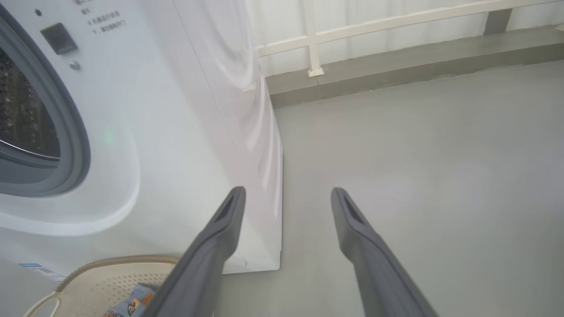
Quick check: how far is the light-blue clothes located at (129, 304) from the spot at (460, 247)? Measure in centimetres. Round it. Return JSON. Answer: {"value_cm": 65}
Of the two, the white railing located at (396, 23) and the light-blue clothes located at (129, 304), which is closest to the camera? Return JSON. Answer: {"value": "light-blue clothes"}
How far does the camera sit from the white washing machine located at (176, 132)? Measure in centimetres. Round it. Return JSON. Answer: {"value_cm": 22}
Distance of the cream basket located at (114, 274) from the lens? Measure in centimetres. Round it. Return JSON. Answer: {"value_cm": 42}
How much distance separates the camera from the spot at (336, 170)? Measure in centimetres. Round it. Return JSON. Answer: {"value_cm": 65}
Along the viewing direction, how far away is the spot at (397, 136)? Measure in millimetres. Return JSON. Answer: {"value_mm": 699}
